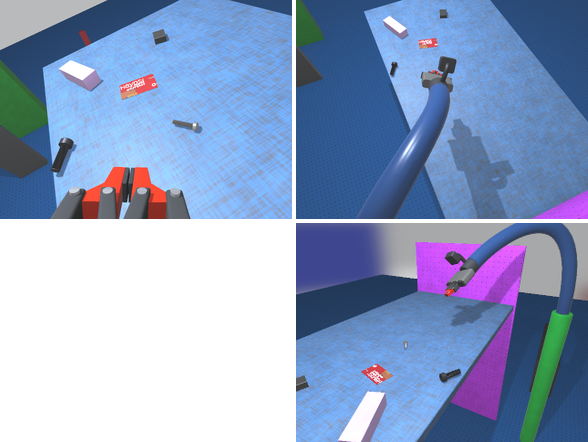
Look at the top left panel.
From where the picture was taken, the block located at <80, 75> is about 47 centimetres away.
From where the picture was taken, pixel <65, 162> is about 35 centimetres away.
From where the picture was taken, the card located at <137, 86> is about 44 centimetres away.
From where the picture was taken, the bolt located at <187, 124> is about 32 centimetres away.
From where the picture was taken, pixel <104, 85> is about 48 centimetres away.
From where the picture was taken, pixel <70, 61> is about 54 centimetres away.
